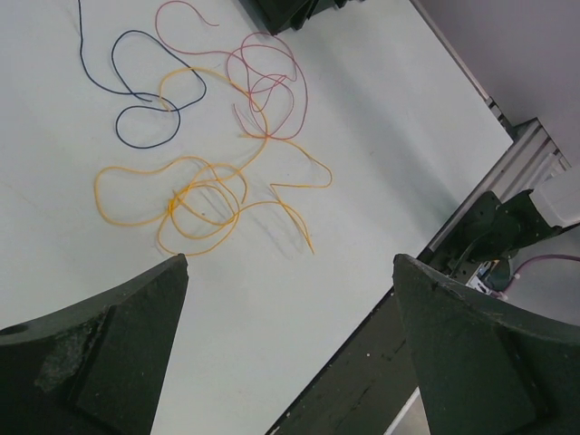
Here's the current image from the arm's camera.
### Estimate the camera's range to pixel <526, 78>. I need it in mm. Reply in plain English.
644 mm, roughly.

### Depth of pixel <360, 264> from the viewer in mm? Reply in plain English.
The depth is 500 mm.

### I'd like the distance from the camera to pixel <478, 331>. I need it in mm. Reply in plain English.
The camera is 83 mm from pixel <478, 331>.

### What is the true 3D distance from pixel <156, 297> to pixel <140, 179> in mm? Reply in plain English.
Roughly 338 mm.

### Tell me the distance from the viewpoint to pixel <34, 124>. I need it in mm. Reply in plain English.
The camera is 390 mm from pixel <34, 124>.

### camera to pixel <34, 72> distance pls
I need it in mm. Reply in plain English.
399 mm, roughly.

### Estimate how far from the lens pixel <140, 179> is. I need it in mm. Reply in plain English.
418 mm or so.

